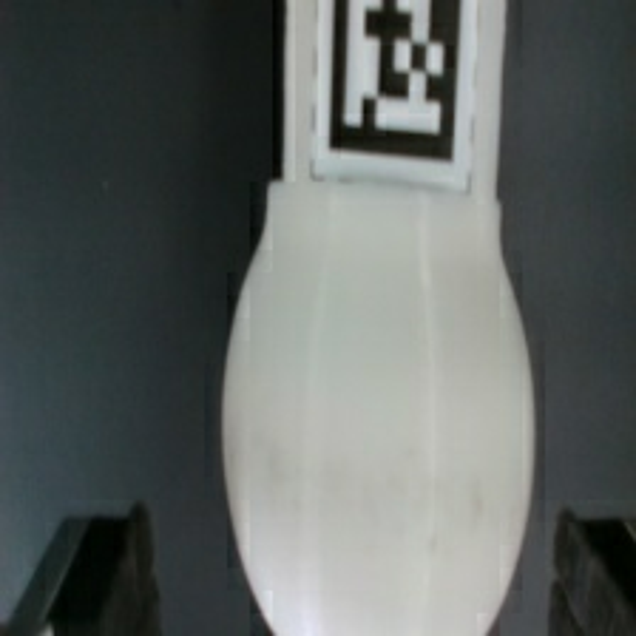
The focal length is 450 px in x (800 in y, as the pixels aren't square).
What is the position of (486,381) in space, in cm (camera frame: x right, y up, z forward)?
(2.6, -0.6, 7.1)

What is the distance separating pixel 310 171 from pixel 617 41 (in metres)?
0.091

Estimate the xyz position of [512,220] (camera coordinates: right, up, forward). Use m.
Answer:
(0.050, 0.014, 0.118)

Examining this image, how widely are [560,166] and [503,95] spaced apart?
0.019m

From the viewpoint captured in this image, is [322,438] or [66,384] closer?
[322,438]

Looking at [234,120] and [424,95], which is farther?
[234,120]

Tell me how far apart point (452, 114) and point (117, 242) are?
0.281ft

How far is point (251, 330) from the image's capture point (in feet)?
0.248

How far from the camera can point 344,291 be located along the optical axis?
70 mm

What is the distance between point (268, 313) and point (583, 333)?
9.5 cm

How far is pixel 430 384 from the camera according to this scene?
0.069m

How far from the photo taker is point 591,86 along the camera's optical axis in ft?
0.376

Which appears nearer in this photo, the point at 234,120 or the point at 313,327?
the point at 313,327

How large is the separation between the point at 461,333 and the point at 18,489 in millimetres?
120

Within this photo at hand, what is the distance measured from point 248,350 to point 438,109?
1.49 inches

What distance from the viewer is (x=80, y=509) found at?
12.4 centimetres

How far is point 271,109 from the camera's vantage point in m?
0.112

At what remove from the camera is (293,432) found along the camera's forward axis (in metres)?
0.070

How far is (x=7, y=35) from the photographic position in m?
0.107

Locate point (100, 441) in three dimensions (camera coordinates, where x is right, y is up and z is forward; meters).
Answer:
(-0.060, -0.020, 0.122)

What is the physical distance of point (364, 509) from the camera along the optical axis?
0.070 metres
